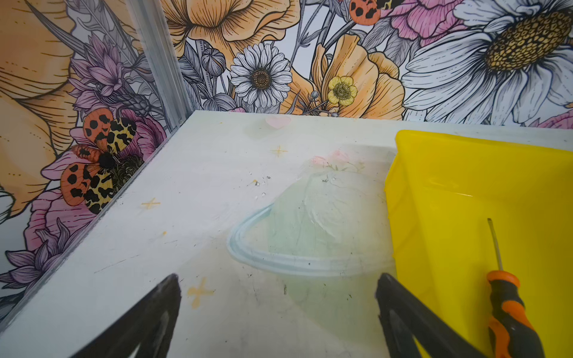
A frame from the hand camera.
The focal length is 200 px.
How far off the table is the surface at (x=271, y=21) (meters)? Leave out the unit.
0.153
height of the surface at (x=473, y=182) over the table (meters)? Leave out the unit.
0.026
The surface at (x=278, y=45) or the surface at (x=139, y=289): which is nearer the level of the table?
surface at (x=139, y=289)
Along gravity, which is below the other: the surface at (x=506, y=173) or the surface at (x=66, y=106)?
surface at (x=506, y=173)
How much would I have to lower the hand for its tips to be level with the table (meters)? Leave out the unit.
0.105
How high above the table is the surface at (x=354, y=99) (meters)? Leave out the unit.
0.027
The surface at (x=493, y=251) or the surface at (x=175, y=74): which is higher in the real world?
surface at (x=175, y=74)
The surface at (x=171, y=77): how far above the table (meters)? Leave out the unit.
0.067
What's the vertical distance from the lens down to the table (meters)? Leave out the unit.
0.206
